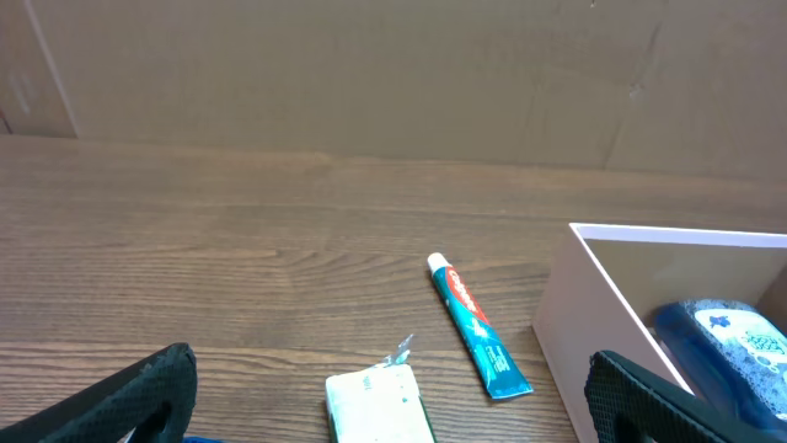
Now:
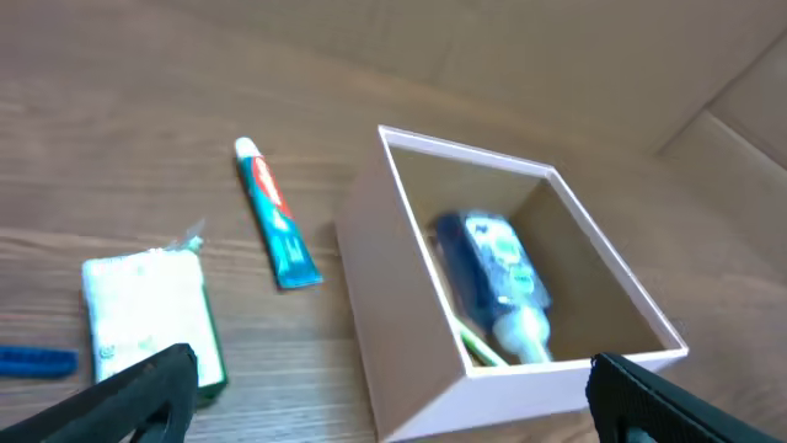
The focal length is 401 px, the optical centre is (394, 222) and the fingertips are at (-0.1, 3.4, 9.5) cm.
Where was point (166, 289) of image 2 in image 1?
[392, 402]
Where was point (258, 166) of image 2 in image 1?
[452, 277]
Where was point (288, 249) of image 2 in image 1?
[492, 357]
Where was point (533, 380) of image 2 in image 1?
out of view
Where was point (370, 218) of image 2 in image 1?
[579, 319]
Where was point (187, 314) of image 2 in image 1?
[412, 428]
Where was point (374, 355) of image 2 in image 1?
out of view
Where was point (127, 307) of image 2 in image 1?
[363, 419]
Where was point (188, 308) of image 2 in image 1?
[413, 421]
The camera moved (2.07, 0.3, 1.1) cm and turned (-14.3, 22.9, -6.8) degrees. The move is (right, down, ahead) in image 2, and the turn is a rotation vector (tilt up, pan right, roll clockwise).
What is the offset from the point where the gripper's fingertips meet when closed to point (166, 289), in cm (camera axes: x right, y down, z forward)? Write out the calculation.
Match in image 1: (392, 402)
Lens distortion: small
Without the rotation = (392, 402) rotated by (14.3, -22.9, 6.8) degrees = (212, 291)
Parallax in x = 212 - 166 = 46 px
Pixels from centre = 212 - 394 = -182 px
Depth = (focal length * move right - pixels from centre * move ahead) / parallax = (401 * 2.07 - (-182) * 1.1) / 46 = (830.07 - (-200.2)) / 46 = 1030.27 / 46 = 22.4 cm
Right of the camera ≈ -12.9 cm
Down from the camera ≈ 3.8 cm
Offset = (right, down, depth) - fingertips = (-12.9, 3.8, 22.4) - (-0.1, 3.4, 9.5) = (-12.8, 0.4, 12.9) cm
Would the fingertips close on that exact spot? no
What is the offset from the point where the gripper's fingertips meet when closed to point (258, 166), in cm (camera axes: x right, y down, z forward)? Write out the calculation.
Match in image 1: (452, 277)
Lens distortion: small
Without the rotation = (452, 277) rotated by (14.3, -22.9, 6.8) degrees = (288, 172)
Parallax in x = 288 - 258 = 30 px
Pixels from centre = 288 - 394 = -106 px
Depth = (focal length * move right - pixels from centre * move ahead) / parallax = (401 * 2.07 - (-106) * 1.1) / 30 = (830.07 - (-116.6)) / 30 = 946.67 / 30 = 31.6 cm
Right of the camera = (x - centre x) * depth / focal length = (258 - 394) * 31.6 / 401 = -10.7 cm
Down from the camera = (y - centre y) * depth / focal length = (166 - 222) * 31.6 / 401 = -4.4 cm
Offset = (right, down, depth) - fingertips = (-10.7, -4.4, 31.6) - (-0.1, 3.4, 9.5) = (-10.6, -7.8, 22.1) cm
Would the fingertips close on that exact spot? no
